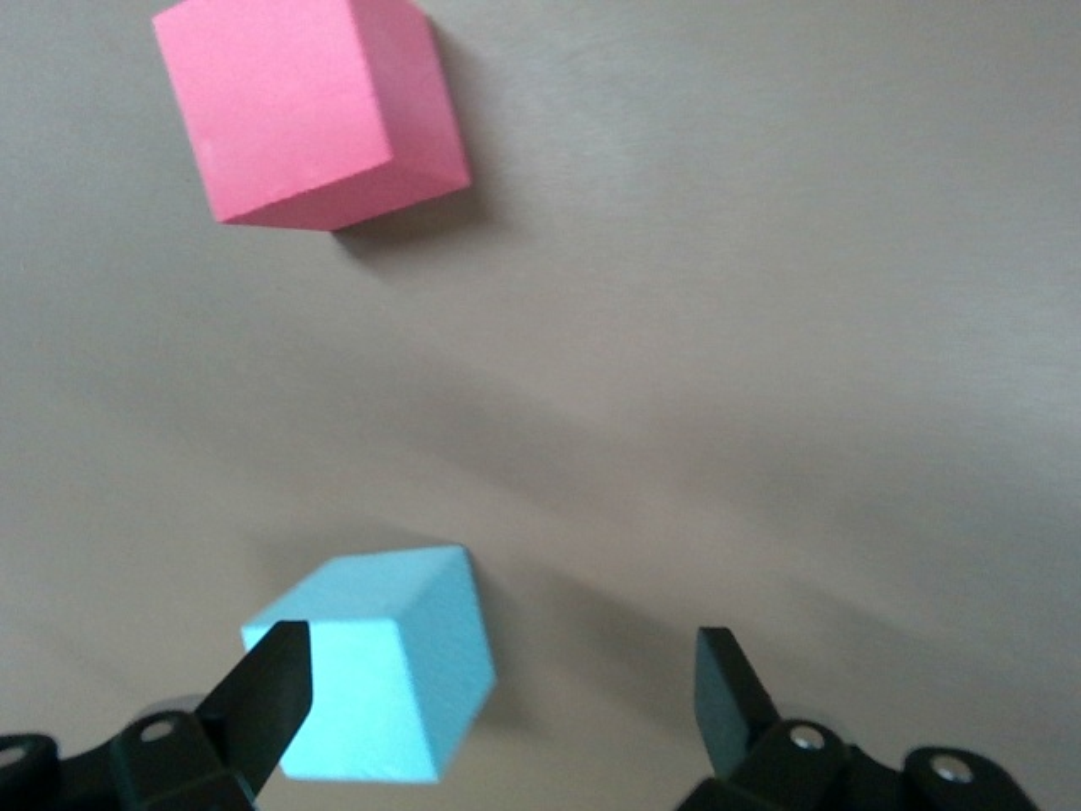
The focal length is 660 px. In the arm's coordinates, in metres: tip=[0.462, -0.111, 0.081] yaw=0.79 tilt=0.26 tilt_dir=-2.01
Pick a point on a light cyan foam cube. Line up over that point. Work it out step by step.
Light cyan foam cube: at (380, 678)
Where the gripper would land: (575, 537)
Gap right in the image ≈ -0.053 m
Gap up in the image ≈ -0.030 m
Image right, in the arm's axes = (cos(yaw), sin(yaw)) = (cos(0.79), sin(0.79)) = (0.704, 0.710)
Image up, in the arm's axes = (-sin(yaw), cos(yaw)) = (-0.710, 0.704)
Move = gap right × image right + gap up × image up = -0.053 × (0.704, 0.710) + (-0.030) × (-0.710, 0.704) = (-0.016, -0.059) m
Target = tip + move = (0.462, -0.111) + (-0.016, -0.059) = (0.446, -0.170) m
Length of the move = √((-0.016)² + (-0.059)²) = 0.061 m
Lined up before the move (within 0.02 m)? 0.061 ≥ 0.02, so no
